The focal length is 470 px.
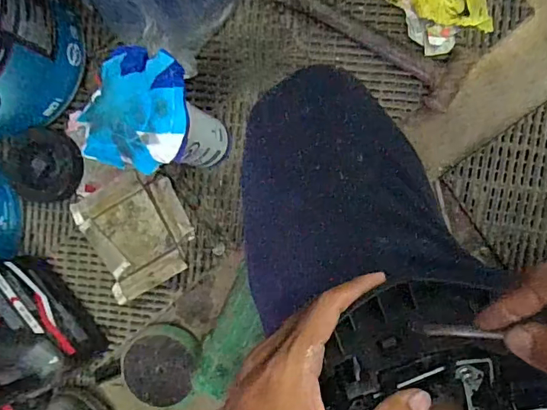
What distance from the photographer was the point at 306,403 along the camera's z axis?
9.83 inches

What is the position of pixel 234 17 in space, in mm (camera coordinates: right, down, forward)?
(-55, -296, 782)

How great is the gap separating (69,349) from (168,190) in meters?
0.278

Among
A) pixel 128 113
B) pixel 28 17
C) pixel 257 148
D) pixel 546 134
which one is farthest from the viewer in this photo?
pixel 28 17

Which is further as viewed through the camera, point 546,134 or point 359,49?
point 359,49

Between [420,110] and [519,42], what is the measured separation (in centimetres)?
18.0

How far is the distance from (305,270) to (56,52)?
22.43 inches

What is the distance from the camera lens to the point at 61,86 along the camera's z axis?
819mm

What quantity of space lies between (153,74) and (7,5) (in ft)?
0.839

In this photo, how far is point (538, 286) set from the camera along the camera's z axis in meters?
0.198

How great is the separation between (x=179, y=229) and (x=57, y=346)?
9.50 inches

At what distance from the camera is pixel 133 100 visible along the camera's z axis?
57.7 centimetres

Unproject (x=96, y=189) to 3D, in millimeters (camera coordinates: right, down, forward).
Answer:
(-280, -23, 828)

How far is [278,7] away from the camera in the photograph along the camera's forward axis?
2.491 feet

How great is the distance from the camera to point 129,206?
816 mm

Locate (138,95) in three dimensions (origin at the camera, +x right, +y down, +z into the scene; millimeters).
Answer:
(-148, -123, 575)

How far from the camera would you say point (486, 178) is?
66.5cm

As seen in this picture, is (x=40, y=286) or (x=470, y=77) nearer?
(x=470, y=77)

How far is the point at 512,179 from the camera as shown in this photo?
0.654 m

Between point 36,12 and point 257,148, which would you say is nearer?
point 257,148

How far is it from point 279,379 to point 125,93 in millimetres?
433

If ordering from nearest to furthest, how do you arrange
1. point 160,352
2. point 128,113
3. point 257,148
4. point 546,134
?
point 257,148 < point 128,113 < point 546,134 < point 160,352

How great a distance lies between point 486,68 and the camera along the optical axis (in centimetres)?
67.9
